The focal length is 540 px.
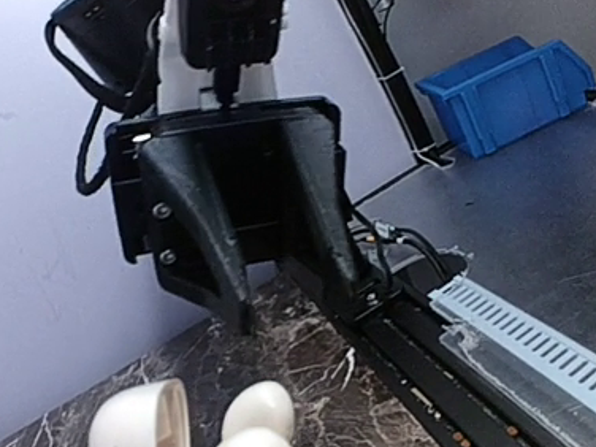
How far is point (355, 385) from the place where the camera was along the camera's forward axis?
45.3cm

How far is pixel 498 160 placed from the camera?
2.377 feet

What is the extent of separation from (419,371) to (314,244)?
0.931ft

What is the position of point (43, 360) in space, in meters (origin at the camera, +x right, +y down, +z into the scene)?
(-0.394, 0.209, 0.761)

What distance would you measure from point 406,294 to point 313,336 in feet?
0.350

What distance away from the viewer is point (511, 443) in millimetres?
317

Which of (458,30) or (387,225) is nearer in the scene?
(387,225)

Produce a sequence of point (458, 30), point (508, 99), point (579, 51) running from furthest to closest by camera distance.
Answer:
point (579, 51) → point (458, 30) → point (508, 99)

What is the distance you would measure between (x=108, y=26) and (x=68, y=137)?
0.522 metres

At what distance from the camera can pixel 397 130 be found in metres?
0.846

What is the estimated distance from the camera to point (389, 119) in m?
0.839

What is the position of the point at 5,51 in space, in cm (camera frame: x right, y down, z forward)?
(-40.0, -25.0, 65.9)

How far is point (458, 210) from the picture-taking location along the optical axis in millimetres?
652

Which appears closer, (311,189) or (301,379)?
(311,189)

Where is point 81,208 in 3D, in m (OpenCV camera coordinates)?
(-0.307, -0.025, 0.734)

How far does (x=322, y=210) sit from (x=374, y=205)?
2.042 ft

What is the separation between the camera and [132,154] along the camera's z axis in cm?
21.1

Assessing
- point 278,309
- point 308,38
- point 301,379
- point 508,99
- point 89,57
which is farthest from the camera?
point 308,38

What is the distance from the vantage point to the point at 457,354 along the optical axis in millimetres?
422

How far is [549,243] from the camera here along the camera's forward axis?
491 mm

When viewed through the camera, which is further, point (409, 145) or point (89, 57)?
point (409, 145)

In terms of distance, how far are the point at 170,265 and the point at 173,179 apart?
43 millimetres

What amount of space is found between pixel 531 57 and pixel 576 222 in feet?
1.036
